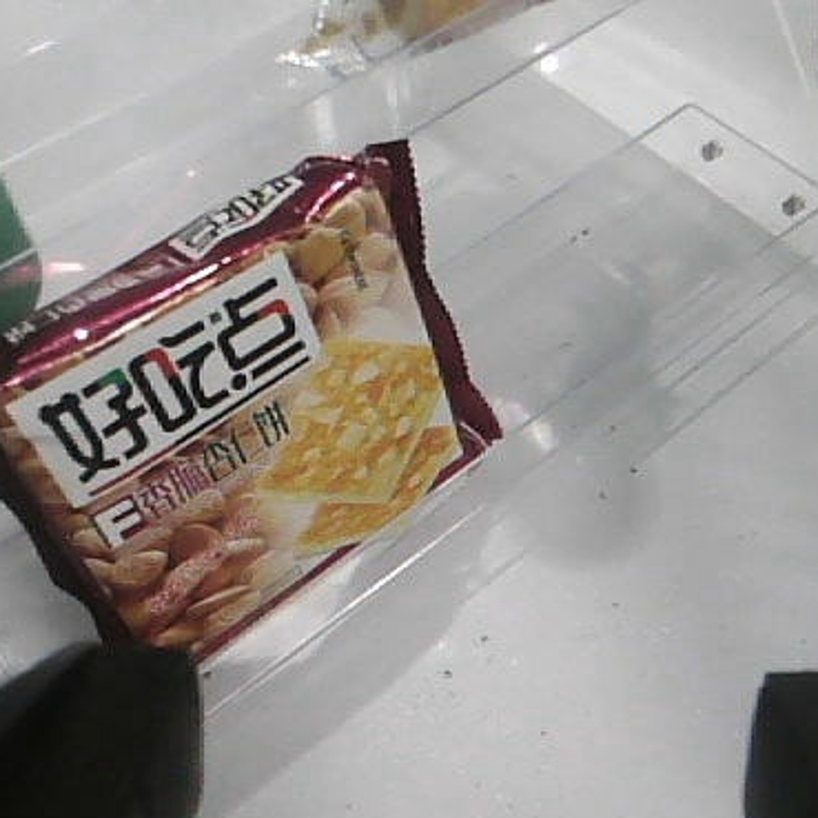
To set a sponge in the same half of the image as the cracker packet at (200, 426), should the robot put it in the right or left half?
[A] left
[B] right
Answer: A
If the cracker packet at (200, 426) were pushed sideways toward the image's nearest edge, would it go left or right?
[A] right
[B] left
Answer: B
